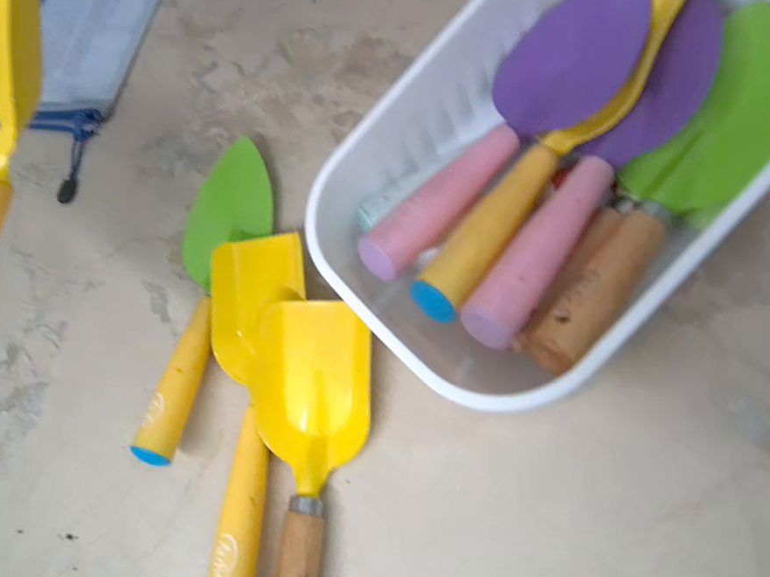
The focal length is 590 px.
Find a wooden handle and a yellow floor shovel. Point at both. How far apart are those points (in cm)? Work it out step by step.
Wooden handle: at (592, 303), depth ≈ 25.1 cm
Yellow floor shovel: at (312, 335), depth ≈ 34.0 cm
Gap across the image ≈ 11.9 cm
Depth gap = 34.0 − 25.1 = 8.9 cm
Straight-line distance = √(gap across the image² + depth gap²) = √(11.9² + 8.9²) = 14.9 cm
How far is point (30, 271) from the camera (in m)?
0.50
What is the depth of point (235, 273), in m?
0.38
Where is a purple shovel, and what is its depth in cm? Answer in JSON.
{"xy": [569, 63], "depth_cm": 31.7}
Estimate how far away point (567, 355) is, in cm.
24.4
